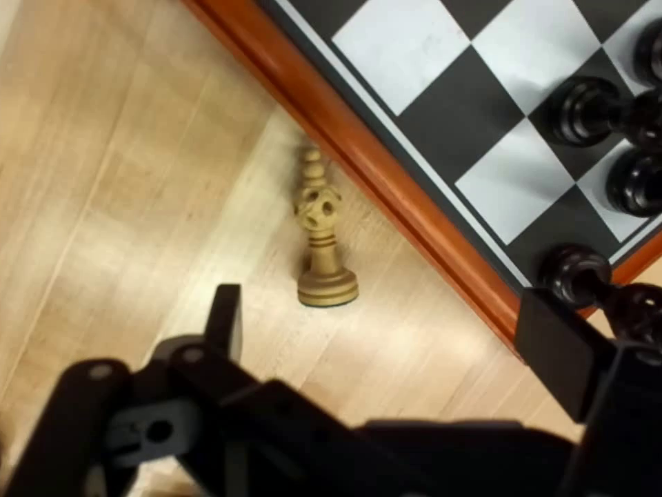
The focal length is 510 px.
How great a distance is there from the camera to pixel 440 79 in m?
0.205

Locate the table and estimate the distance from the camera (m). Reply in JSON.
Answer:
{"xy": [123, 206], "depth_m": 0.217}

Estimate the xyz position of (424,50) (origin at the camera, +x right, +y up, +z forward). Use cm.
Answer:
(3.6, 7.7, 20.0)

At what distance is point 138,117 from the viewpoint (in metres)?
0.207

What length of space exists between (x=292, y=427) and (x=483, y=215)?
0.544 ft

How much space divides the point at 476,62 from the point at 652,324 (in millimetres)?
116

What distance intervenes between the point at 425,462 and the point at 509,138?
0.543 ft

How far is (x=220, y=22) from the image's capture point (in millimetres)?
187

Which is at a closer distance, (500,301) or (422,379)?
(500,301)

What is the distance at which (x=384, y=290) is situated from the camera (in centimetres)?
25.1

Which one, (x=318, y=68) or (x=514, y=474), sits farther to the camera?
(x=318, y=68)

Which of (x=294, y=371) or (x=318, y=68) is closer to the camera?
(x=318, y=68)

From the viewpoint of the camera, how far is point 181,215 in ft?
0.733

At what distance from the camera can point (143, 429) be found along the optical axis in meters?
0.106

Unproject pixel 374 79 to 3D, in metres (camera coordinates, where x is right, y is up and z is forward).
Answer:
(0.017, 0.066, 0.200)

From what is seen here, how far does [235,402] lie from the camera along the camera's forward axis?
8.9cm

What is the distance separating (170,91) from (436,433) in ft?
0.566

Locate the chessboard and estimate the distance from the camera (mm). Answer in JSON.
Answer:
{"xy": [460, 114], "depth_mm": 211}

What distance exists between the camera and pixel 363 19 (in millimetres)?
192
